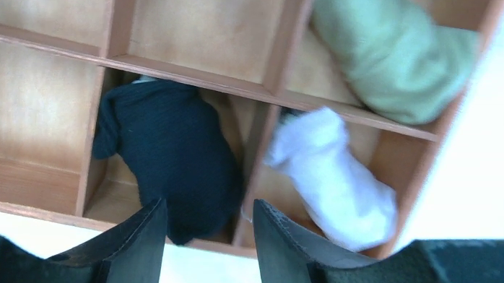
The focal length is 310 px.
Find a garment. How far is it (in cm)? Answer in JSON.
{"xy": [158, 127], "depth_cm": 14.5}
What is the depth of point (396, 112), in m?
0.16
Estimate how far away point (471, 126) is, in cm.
20.4
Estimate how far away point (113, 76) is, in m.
0.16
